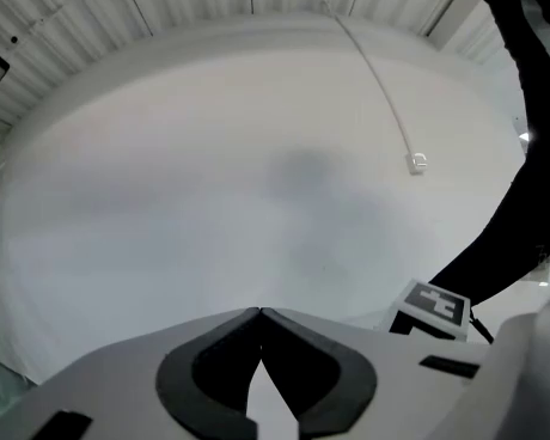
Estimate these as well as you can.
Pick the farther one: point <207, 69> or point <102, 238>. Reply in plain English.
My answer is point <207, 69>.
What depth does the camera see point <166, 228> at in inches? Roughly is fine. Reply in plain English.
I'd estimate 23 inches.
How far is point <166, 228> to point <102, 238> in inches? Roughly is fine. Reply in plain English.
It's about 13 inches.
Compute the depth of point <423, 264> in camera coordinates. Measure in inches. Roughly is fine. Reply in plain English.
That's 25 inches.
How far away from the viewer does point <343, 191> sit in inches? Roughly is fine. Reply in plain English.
About 26 inches from the camera.
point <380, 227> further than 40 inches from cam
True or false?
false
